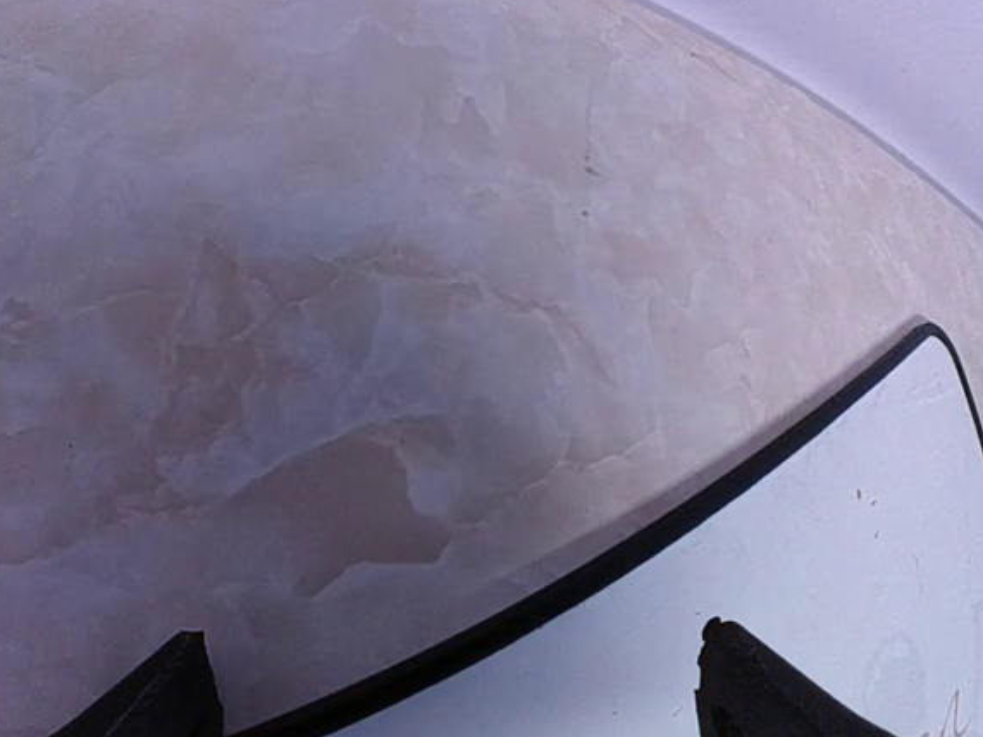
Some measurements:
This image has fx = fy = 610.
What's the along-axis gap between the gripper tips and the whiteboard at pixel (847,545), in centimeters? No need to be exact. 6cm
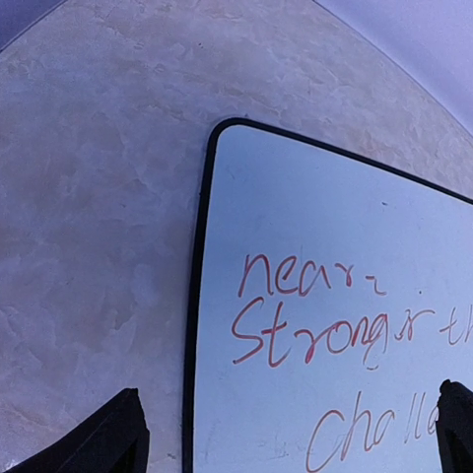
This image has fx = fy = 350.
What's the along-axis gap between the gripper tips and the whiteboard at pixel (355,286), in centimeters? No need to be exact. 15cm
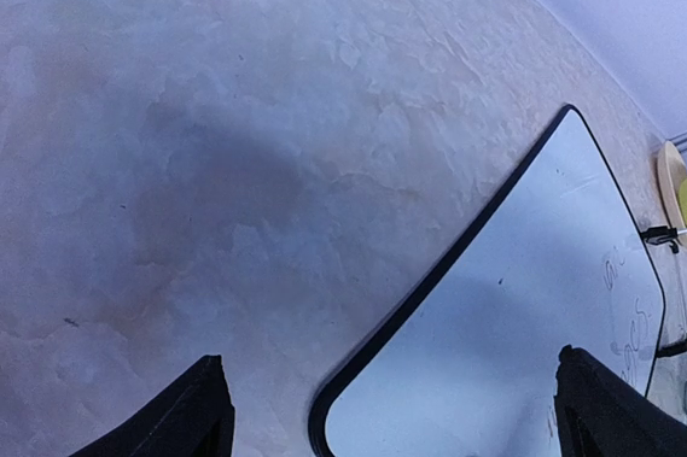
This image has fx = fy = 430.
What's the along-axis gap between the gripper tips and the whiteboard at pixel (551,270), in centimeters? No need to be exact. 18cm
